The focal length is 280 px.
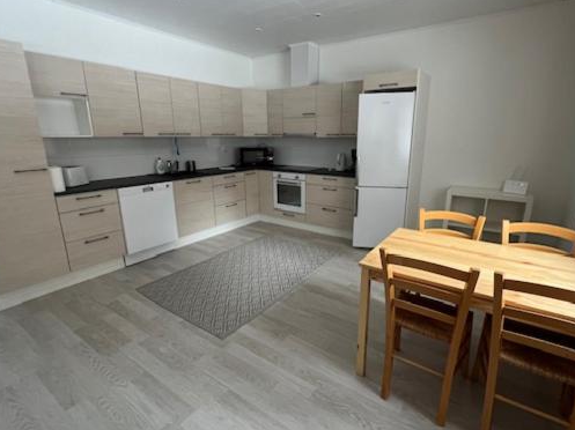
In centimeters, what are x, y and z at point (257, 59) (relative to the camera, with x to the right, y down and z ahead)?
(-50, -272, 493)

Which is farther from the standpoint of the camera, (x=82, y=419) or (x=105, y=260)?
(x=105, y=260)

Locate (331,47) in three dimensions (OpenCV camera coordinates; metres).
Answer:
(0.67, -2.46, 4.07)

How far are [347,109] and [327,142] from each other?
71cm

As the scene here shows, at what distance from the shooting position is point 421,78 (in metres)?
3.07

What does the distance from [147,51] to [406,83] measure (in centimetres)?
319

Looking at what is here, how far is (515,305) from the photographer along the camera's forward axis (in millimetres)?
1135

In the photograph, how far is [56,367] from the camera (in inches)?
75.7

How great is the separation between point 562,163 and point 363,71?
8.42 ft

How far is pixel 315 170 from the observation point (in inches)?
168

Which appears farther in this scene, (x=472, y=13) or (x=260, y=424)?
(x=472, y=13)

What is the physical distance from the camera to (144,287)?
2.87m

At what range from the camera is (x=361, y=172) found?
11.3 ft

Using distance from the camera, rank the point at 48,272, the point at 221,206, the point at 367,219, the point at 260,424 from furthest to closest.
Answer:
the point at 221,206 > the point at 367,219 > the point at 48,272 > the point at 260,424

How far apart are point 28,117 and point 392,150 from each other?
11.4 feet

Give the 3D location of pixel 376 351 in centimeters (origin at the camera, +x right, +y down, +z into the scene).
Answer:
(62, 94, 194)

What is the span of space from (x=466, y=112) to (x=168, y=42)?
3915 millimetres

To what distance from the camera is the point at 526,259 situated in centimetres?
154

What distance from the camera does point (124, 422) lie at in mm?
1542

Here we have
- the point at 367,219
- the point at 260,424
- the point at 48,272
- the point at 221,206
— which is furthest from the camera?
the point at 221,206

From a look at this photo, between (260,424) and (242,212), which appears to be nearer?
(260,424)

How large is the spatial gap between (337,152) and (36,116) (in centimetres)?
343

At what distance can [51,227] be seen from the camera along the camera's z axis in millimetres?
2704
